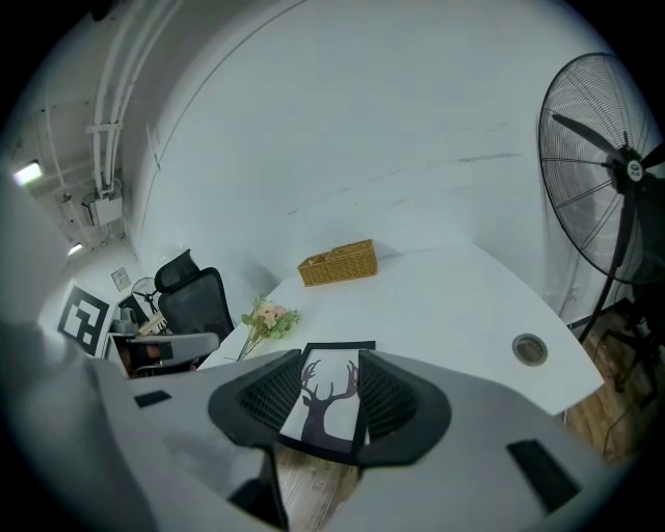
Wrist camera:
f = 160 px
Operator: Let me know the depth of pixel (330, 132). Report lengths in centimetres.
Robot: 46.4 cm
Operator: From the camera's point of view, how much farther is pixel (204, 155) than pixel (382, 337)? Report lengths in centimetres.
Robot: 35.9 cm
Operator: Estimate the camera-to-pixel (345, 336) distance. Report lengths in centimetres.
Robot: 32.8 cm
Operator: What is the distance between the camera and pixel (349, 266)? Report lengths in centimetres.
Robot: 54.6 cm
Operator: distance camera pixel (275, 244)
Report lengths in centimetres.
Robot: 78.1 cm
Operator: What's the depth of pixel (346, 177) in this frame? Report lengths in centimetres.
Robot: 53.2 cm
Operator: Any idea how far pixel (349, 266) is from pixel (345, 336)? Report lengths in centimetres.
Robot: 27.0 cm
